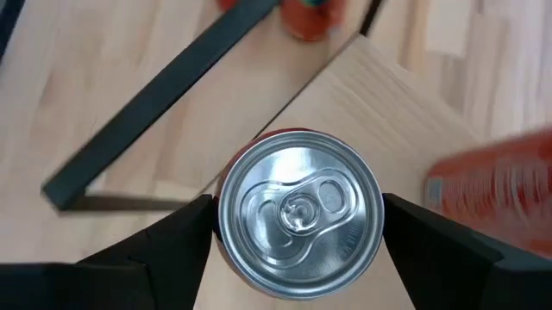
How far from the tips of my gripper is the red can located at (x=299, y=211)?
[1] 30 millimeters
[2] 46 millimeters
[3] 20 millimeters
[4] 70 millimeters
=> [3] 20 millimeters
